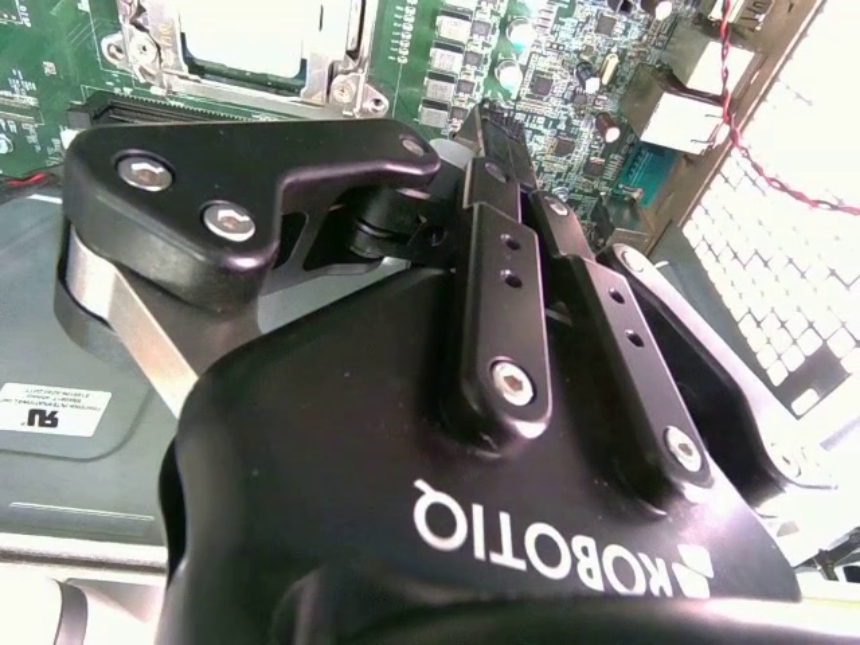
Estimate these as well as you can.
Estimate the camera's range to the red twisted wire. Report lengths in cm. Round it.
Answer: 14 cm
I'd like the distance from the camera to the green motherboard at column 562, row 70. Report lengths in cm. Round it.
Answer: 19 cm
